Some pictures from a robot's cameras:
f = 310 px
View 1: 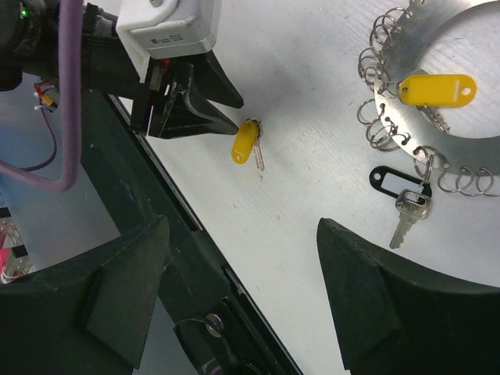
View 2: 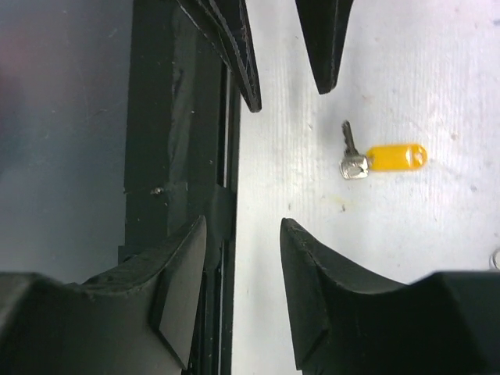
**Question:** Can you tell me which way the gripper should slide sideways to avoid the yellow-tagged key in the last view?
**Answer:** left

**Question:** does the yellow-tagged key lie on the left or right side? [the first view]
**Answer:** right

